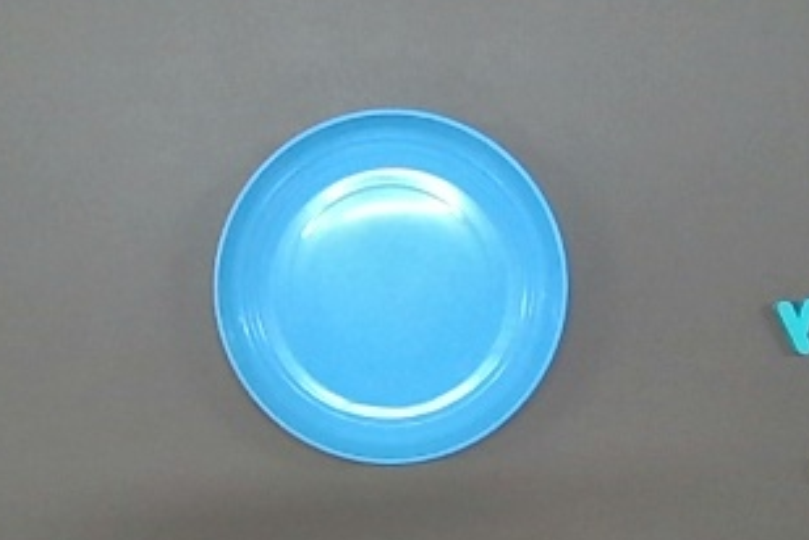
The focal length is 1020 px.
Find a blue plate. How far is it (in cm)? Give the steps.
Location: (391, 276)
Edges: (215, 287), (566, 287)
Span in the image = 566 - 215 = 351 px
Real span ≈ 19.6 cm
Distance = focal length * real span / span in the image = 1020 * 19.6 / 351 = 57.0 cm
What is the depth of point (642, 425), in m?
0.598
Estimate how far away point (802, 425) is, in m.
0.597
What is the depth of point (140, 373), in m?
0.597
